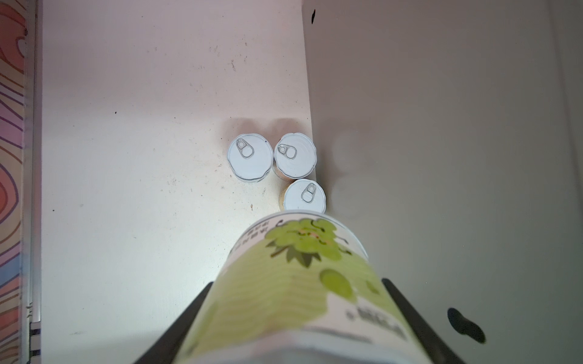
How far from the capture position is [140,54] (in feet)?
1.210

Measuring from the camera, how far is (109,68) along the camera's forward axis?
357mm

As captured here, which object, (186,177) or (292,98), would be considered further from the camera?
(292,98)

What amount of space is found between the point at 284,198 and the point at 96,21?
1.453 ft

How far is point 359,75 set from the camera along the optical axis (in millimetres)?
239

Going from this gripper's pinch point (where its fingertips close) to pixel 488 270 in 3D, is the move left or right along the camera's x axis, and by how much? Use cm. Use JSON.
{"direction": "right", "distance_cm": 11.4}

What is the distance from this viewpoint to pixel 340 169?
30.6 centimetres

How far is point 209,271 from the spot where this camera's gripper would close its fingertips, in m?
0.324

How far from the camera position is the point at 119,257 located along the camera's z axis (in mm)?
339

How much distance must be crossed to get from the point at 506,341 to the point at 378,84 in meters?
0.201

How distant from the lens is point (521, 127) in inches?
3.90

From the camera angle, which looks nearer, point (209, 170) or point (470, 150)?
point (470, 150)

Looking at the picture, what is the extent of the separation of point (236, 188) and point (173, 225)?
122 mm

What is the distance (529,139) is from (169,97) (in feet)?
1.490

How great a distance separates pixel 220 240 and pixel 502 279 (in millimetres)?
362

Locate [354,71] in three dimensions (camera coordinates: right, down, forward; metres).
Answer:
(0.075, -0.124, 0.252)

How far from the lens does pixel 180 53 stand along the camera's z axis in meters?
0.383

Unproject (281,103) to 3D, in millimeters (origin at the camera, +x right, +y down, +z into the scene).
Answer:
(-25, -143, 414)

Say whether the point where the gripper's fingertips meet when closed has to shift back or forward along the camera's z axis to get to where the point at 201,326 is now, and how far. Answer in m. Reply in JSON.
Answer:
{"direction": "back", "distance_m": 0.035}

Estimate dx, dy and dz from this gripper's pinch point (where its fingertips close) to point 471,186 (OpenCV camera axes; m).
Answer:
(0.109, -0.047, 0.030)

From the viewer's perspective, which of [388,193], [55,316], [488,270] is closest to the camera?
[488,270]

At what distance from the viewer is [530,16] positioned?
93mm

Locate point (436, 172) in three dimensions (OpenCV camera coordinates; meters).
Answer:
(0.103, -0.004, 0.147)

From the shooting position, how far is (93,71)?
352 mm

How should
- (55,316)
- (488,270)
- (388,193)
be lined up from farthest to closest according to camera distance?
(55,316)
(388,193)
(488,270)

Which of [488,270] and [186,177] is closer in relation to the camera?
[488,270]

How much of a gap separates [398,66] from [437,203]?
4.46 inches
